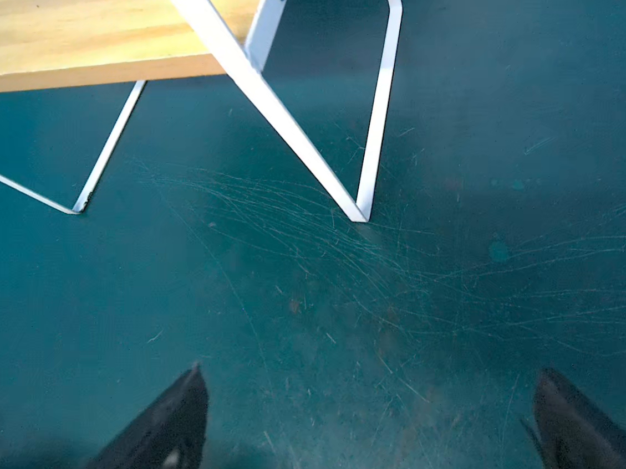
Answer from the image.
- How far are the surface at (x=500, y=320) and the surface at (x=3, y=363) from each other? Use centimetres.
- 38.8 cm
- How far are the surface at (x=225, y=166) and the surface at (x=414, y=445) from each other? Use centimetres.
- 25.1 cm
- How far are the surface at (x=458, y=444) and the surface at (x=595, y=131) from each other? Use centimetres.
- 20.9 cm
- the surface at (x=225, y=166) further than 70 cm from cam
- No
